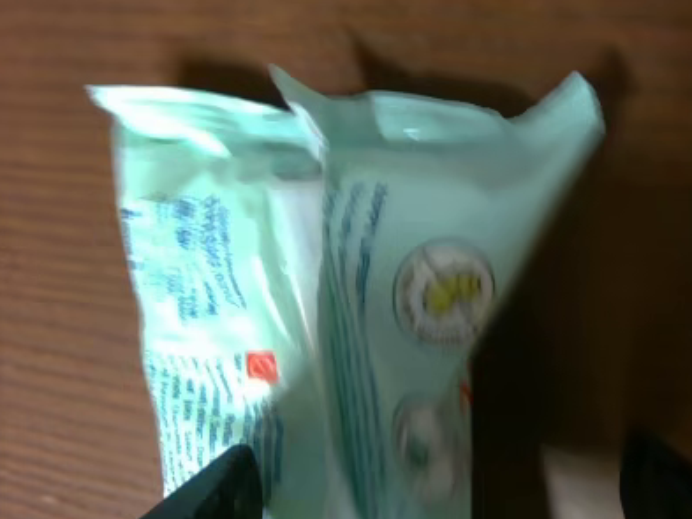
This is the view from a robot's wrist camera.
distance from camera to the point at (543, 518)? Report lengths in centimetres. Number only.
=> 10
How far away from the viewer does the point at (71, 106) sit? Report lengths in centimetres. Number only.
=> 13
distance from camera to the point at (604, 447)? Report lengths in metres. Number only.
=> 0.10
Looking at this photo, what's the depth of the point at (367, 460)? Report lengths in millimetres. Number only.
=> 83
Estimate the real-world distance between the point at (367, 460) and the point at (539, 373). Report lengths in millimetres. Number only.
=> 37
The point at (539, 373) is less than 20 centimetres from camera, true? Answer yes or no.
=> Yes
